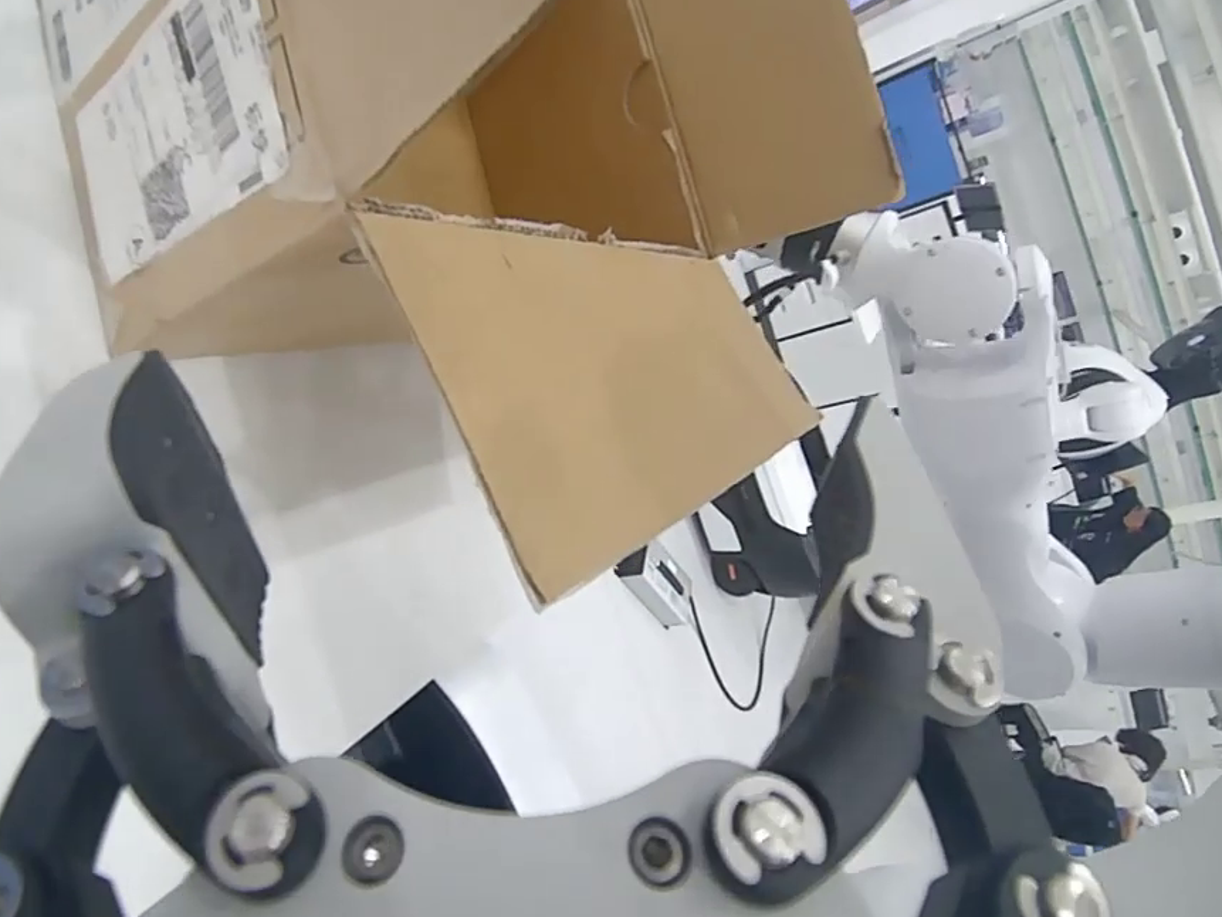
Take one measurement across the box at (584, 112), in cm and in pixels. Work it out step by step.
True size ≈ 42.2 cm
Edge pixels: (61, 112), (880, 112)
Apparent size = 880 - 61 = 819 px
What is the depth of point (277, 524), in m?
0.326
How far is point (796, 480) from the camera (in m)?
1.968
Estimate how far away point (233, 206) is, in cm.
21.8
